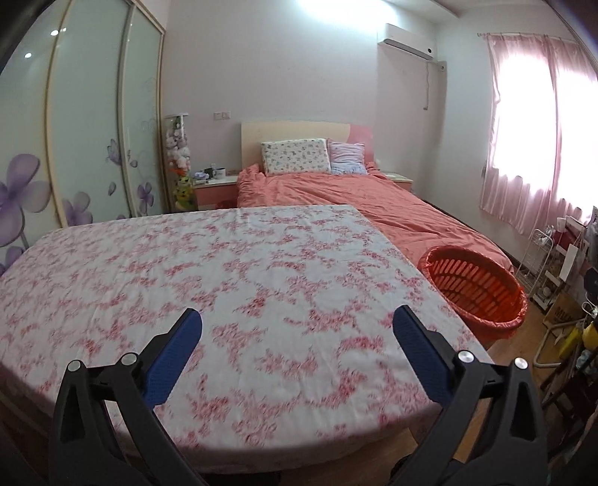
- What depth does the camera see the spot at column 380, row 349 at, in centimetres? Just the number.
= 24.5
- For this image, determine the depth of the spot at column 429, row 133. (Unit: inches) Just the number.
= 103.6
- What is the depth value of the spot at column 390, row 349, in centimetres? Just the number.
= 24.3
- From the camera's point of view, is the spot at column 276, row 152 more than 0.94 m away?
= Yes
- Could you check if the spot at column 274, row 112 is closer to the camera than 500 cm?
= Yes
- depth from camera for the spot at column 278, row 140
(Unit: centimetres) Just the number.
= 222.0
